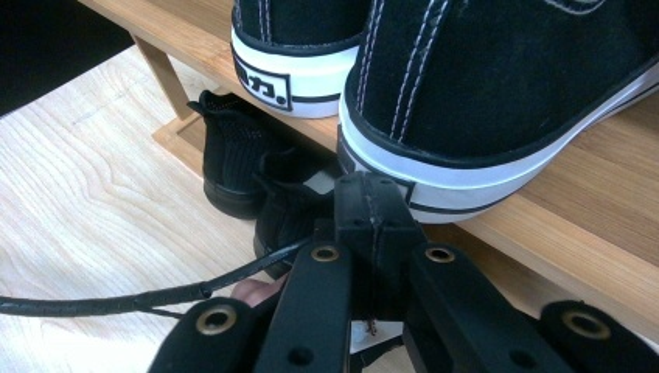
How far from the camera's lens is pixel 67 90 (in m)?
0.446

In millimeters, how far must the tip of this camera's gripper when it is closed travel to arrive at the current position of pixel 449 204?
34

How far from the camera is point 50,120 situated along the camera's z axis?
0.416 metres

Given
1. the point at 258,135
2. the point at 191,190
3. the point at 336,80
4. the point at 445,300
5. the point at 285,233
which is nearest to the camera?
the point at 445,300

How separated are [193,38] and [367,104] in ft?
0.400

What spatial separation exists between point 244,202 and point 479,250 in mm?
217

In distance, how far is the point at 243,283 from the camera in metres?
0.230

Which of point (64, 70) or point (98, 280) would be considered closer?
point (98, 280)

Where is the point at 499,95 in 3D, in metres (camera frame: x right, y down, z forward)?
(0.047, -0.025, 0.092)

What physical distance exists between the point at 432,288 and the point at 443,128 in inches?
2.21

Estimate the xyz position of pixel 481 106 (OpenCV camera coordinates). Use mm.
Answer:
(43, -22, 95)

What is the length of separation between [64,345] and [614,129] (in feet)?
1.304

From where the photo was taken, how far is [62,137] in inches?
15.77

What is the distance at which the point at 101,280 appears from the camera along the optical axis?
30.5cm

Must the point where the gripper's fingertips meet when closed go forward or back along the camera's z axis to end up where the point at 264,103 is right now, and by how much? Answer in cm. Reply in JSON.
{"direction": "forward", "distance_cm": 3.2}

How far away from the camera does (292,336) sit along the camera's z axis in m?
0.052

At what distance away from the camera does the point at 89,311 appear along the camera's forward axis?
0.707 feet

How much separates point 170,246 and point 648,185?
0.340 metres

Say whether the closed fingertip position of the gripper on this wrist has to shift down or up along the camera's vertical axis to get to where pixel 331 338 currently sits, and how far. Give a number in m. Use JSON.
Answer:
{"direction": "down", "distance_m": 0.017}

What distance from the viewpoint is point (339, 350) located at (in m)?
0.050

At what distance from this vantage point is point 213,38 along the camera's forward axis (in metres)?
0.183

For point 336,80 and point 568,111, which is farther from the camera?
point 336,80

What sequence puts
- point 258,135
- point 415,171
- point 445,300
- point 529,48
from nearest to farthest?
point 445,300 < point 529,48 < point 415,171 < point 258,135

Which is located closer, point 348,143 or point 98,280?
point 348,143

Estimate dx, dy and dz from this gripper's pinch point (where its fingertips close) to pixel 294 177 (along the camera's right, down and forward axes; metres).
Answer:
(-0.035, -0.013, 0.142)

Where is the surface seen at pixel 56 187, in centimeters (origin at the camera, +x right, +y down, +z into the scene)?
(-29.3, 0.1, 36.1)

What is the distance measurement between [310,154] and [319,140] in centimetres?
11.2
